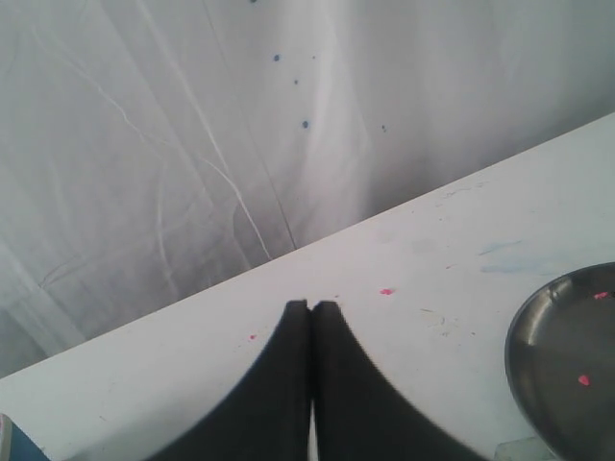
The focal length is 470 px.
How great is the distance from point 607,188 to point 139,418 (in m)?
0.626

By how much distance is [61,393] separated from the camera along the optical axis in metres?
0.583

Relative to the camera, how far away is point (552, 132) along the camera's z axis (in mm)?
812

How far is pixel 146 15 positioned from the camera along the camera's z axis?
22.62 inches

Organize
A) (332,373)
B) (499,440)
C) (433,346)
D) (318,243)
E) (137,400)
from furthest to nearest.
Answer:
(318,243) → (137,400) → (433,346) → (499,440) → (332,373)

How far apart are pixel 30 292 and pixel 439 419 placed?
597 millimetres

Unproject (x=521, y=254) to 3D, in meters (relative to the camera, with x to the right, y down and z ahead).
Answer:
(0.253, 0.054, 0.559)

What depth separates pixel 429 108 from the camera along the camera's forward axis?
0.731 metres

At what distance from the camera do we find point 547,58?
743 mm

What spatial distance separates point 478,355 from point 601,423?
112 mm

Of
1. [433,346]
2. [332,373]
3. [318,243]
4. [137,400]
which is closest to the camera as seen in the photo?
[332,373]

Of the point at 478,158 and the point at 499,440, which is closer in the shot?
the point at 499,440

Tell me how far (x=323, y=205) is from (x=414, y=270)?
8.77 inches

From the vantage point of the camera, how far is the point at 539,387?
41.3 centimetres

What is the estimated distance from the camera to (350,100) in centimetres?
69.5

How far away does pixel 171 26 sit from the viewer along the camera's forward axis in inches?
23.14

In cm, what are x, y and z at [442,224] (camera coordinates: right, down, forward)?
(18.7, 2.1, 65.0)

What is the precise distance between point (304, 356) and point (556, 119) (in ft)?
2.784

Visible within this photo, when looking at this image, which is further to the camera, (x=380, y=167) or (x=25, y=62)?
(x=380, y=167)

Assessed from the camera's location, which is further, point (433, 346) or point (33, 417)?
point (33, 417)

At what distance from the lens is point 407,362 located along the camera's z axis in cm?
47.7

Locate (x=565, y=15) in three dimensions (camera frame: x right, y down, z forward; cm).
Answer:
(39.0, -29.0, 71.7)
